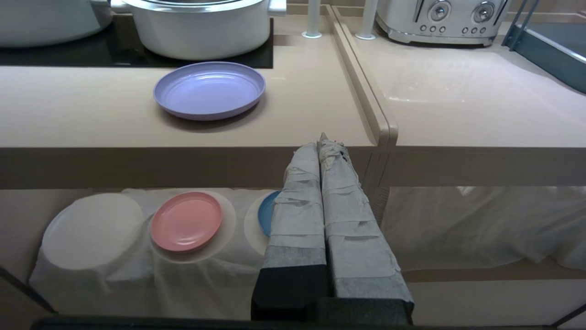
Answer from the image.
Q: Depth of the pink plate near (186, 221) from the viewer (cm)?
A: 82.9 centimetres.
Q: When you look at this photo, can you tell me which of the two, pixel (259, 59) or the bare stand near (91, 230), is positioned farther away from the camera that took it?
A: That's the bare stand near (91, 230).
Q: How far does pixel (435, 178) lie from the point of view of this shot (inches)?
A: Around 20.0 inches.
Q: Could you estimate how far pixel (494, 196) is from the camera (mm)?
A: 739 millimetres or so.
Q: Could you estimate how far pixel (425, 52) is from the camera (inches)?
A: 29.4 inches, roughly.
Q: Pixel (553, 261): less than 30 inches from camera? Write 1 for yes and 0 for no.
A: 0
